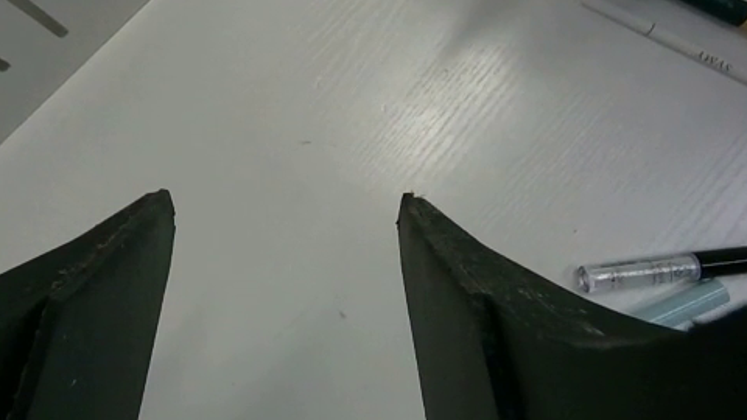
Say the black cap at [733, 262] is blown leftward. Does it drift toward the edge or the middle of the image? Answer: The middle
If the black cap at [733, 262] were moved to the opposite side of the gripper, would it then be to the left of the gripper from the camera's view? Answer: Yes
